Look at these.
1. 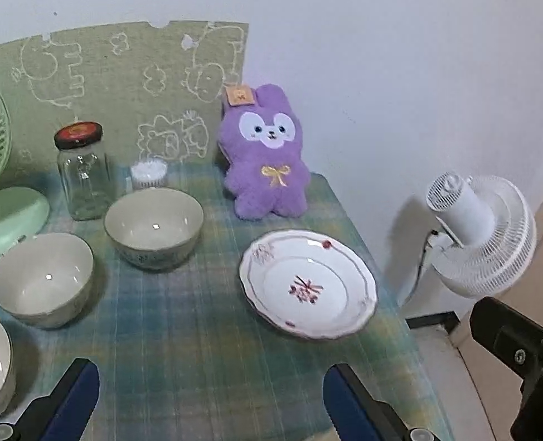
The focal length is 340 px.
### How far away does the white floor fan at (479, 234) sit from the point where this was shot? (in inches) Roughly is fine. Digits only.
25

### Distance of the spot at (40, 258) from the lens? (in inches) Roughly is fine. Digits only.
13

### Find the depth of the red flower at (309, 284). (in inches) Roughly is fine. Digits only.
17

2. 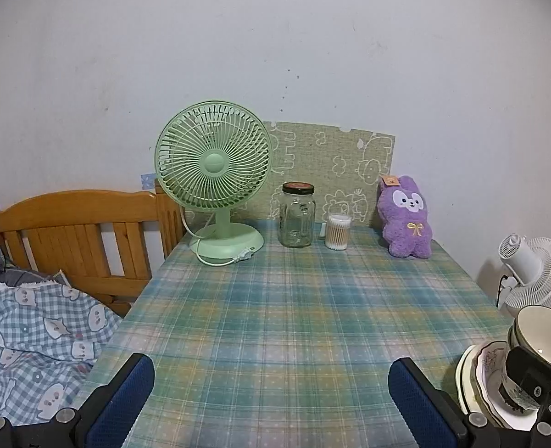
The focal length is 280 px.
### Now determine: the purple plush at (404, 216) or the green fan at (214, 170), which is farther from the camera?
purple plush

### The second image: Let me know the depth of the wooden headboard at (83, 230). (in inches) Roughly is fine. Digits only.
30

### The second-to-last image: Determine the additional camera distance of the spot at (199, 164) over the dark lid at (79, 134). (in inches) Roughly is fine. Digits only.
9

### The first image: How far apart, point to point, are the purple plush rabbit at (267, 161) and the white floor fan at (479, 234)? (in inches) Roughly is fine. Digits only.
19

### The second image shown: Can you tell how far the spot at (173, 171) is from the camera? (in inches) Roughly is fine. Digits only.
19

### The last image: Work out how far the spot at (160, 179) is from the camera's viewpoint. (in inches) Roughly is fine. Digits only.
19

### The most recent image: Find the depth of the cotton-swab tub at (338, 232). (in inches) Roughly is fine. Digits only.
25

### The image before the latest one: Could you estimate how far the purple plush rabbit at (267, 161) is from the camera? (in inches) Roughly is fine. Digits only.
20

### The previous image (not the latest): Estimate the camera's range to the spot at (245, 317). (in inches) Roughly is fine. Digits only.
15

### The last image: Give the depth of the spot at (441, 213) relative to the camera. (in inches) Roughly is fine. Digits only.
30

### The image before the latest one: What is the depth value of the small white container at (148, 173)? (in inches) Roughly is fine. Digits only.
19

